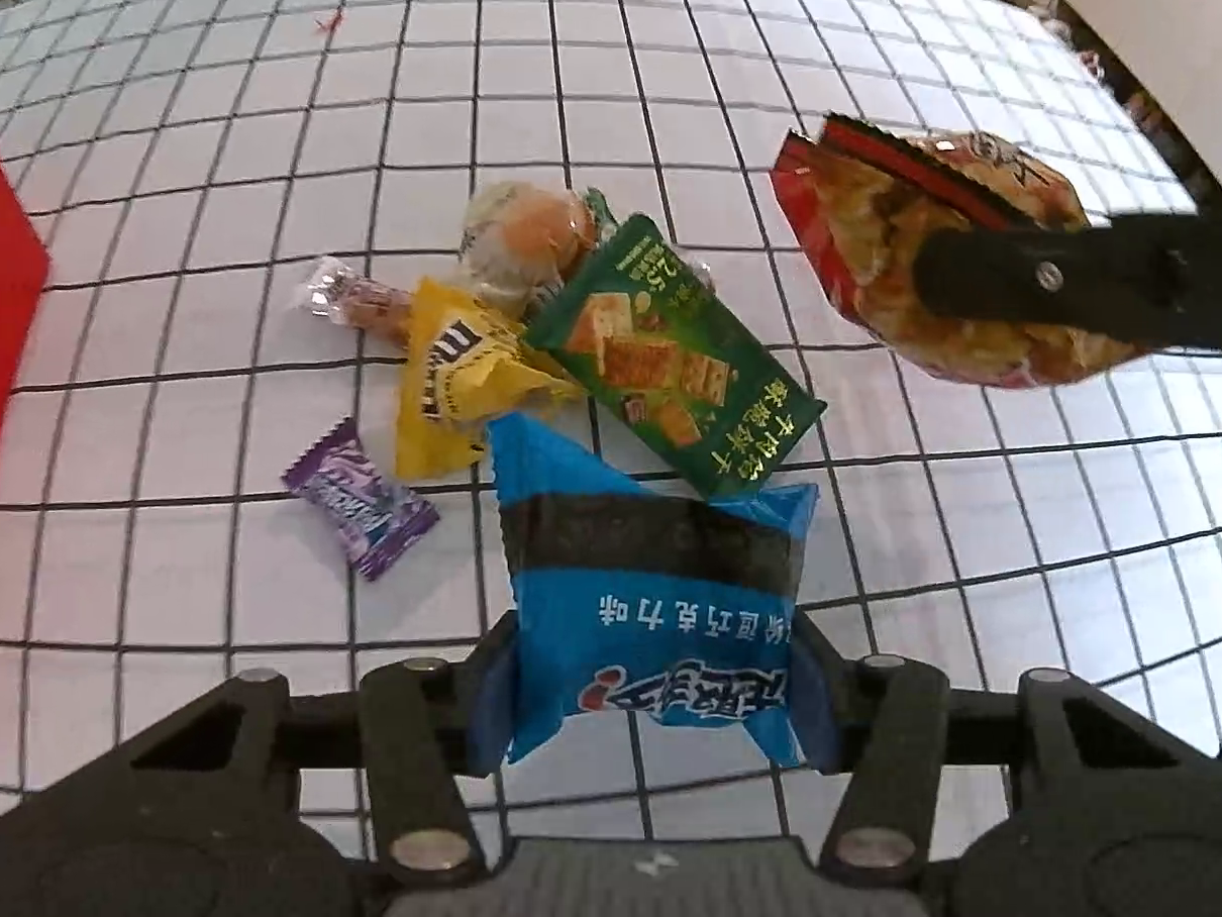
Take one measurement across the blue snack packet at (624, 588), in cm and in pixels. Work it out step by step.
Physical size: about 4.9 cm
Edges: (513, 587), (795, 592)
Apparent size = sqrt((795 - 513)^2 + (592 - 587)^2) = 282 px
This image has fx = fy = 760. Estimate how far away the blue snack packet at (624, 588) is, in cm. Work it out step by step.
Depth = focal length * physical size / apparent size = 760 * 4.9 / 282 = 13.2 cm
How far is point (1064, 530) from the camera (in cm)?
25.2
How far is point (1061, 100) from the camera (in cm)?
41.3
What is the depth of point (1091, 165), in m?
0.381
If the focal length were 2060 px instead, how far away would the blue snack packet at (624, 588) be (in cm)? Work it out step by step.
Depth = focal length * physical size / apparent size = 2060 * 4.9 / 282 = 35.8 cm
